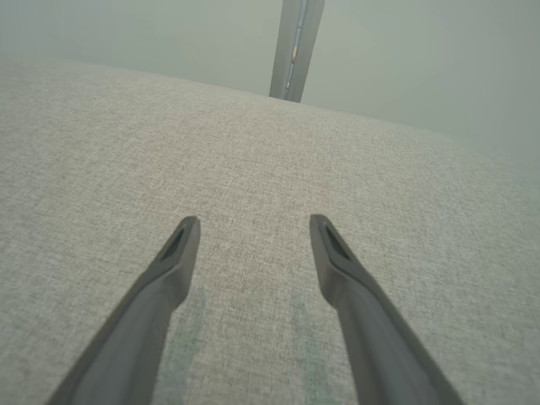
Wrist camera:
Guess how far the post near 295,51 is from the lens. Roughly is fine. -> 56 cm
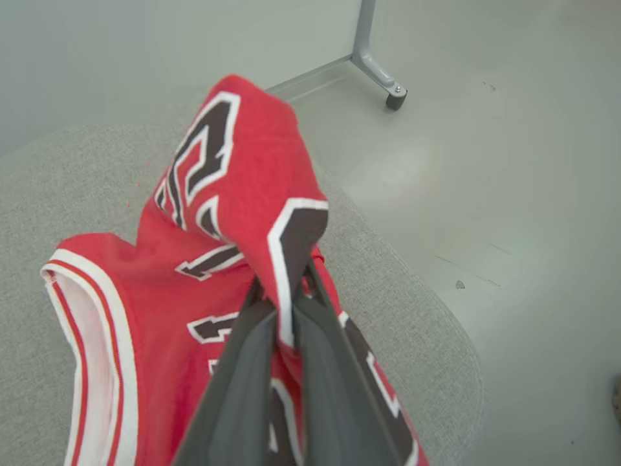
Guess how far the spot at 37,164 is from the lens. Roughly is fine. -> 30 cm
